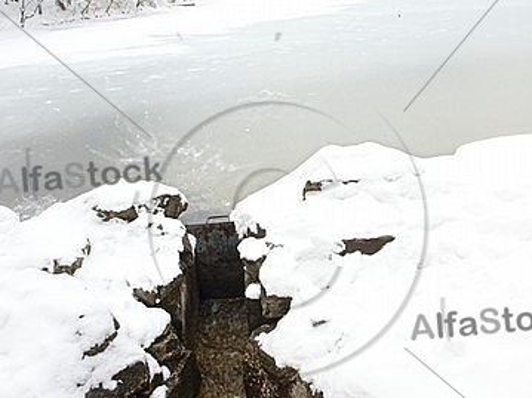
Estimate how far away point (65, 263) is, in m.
4.734
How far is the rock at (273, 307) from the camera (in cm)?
466.0
